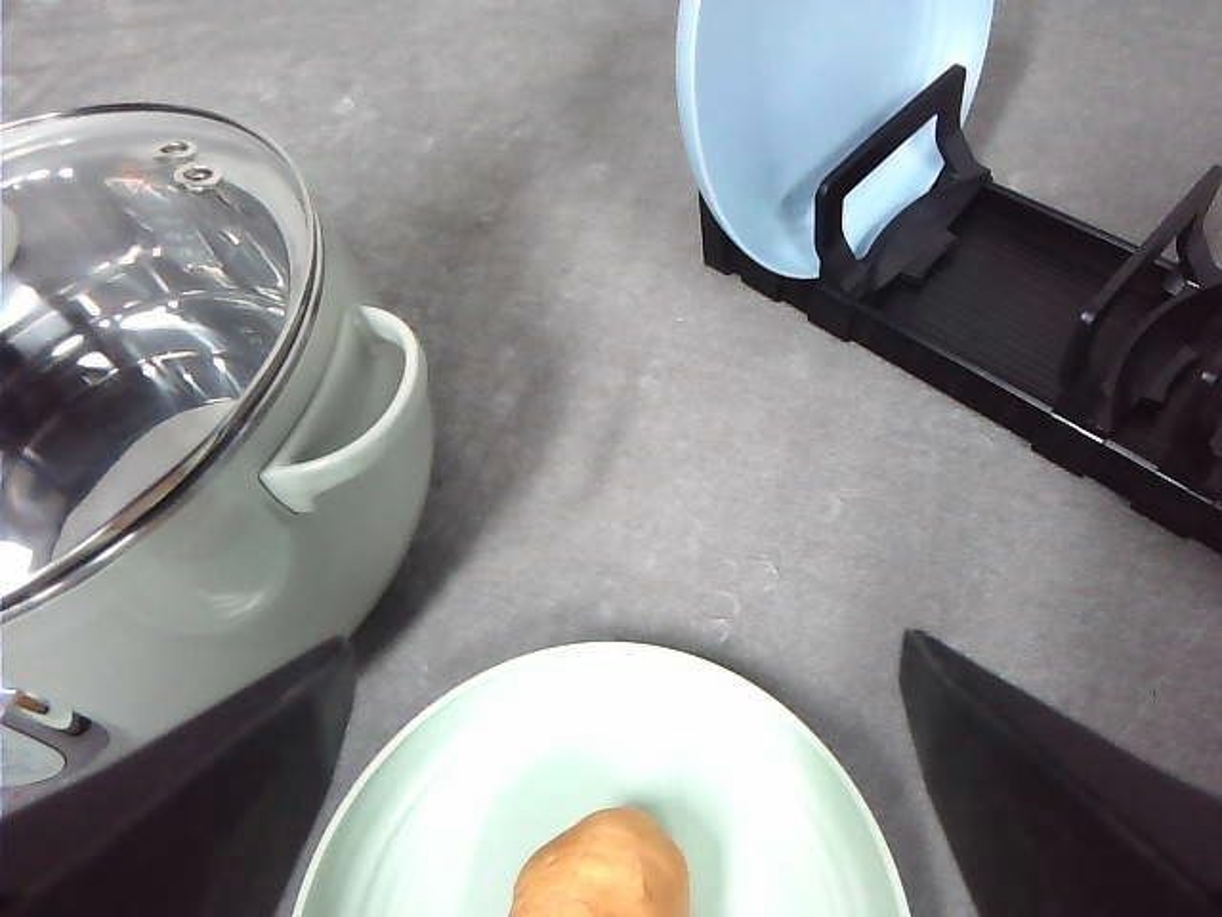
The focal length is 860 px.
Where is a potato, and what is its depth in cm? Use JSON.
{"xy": [613, 868], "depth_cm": 25.6}
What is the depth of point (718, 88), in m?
0.344
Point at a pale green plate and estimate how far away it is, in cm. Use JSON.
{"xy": [562, 734], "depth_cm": 32.9}
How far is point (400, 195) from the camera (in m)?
0.526
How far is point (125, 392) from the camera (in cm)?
41.3
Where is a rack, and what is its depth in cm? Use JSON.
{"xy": [986, 300], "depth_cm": 41.5}
